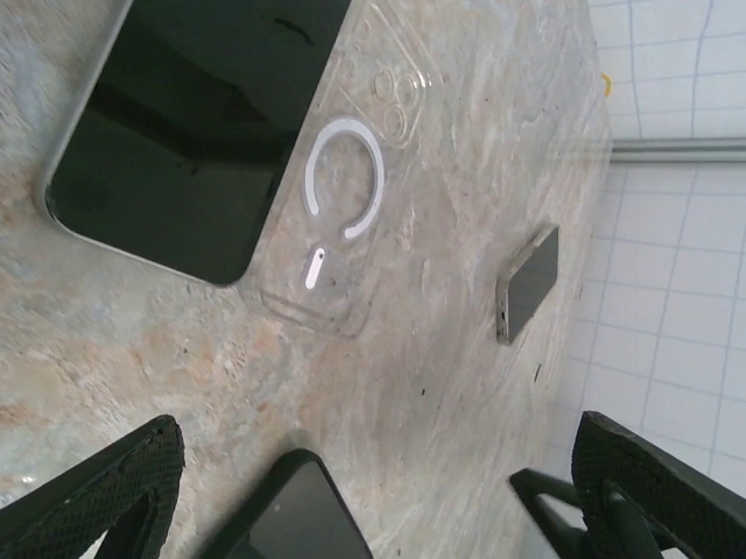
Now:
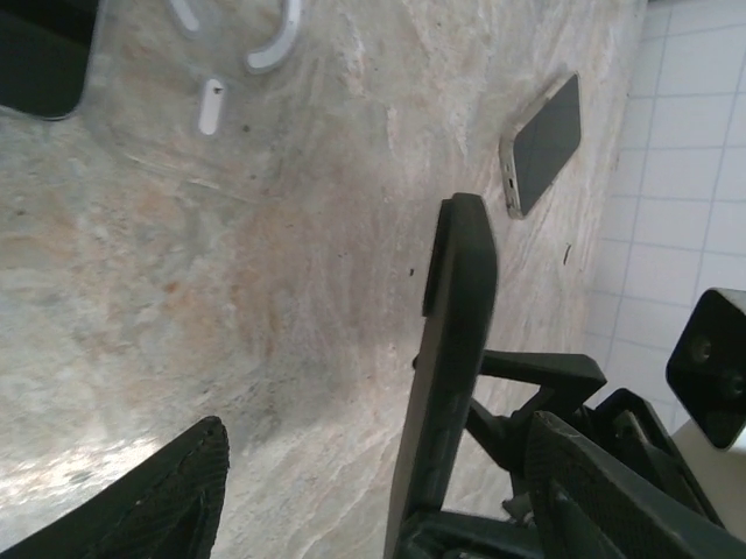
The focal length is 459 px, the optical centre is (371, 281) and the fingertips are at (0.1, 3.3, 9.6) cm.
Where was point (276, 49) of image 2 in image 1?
[363, 223]
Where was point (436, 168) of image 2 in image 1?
[451, 304]
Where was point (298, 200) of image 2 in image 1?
[356, 335]
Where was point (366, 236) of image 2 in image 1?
[396, 363]
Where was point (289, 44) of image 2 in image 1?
[371, 219]
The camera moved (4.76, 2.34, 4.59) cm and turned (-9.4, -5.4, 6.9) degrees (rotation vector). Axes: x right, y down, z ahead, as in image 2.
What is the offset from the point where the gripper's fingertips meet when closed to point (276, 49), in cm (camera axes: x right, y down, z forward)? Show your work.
Match in image 1: (363, 223)
Lens distortion: small
Without the rotation = (363, 223) rotated by (9.4, 5.4, -6.9) degrees = (395, 143)
Disparity in x = 395 - 276 = 119 px
Pixels from centre = 395 - 371 = 24 px
Depth = (focal length * move right - pixels from centre * move ahead) / disparity = (459 * 4.76 - 24 * 4.59) / 119 = (2184.84 - 110.16) / 119 = 2074.68 / 119 = 17.4 cm
Right of the camera = (x - centre x) * depth / focal length = (276 - 371) * 17.4 / 459 = -3.6 cm
Down from the camera = (y - centre y) * depth / focal length = (49 - 281) * 17.4 / 459 = -8.8 cm
Offset = (right, down, depth) - fingertips = (-3.6, -8.8, 17.4) - (0.1, 3.3, 9.6) = (-3.7, -12.1, 7.8) cm
Is that point where the fingertips would close? no
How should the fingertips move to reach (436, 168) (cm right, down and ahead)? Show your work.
Match in image 1: (451, 304)
Lens distortion: small
Without the rotation = (451, 304) rotated by (9.4, 5.4, -6.9) degrees = (495, 215)
Disparity in x = 495 - 436 = 59 px
Pixels from centre = 495 - 371 = 124 px
Depth = (focal length * move right - pixels from centre * move ahead) / disparity = (459 * 4.76 - 124 * 4.59) / 59 = (2184.84 - 569.16) / 59 = 1615.68 / 59 = 27.4 cm
Right of the camera = (x - centre x) * depth / focal length = (436 - 371) * 27.4 / 459 = 3.9 cm
Down from the camera = (y - centre y) * depth / focal length = (168 - 281) * 27.4 / 459 = -6.7 cm
Offset = (right, down, depth) - fingertips = (3.9, -6.7, 27.4) - (0.1, 3.3, 9.6) = (3.8, -10.0, 17.8) cm
Is that point where the fingertips would close? no
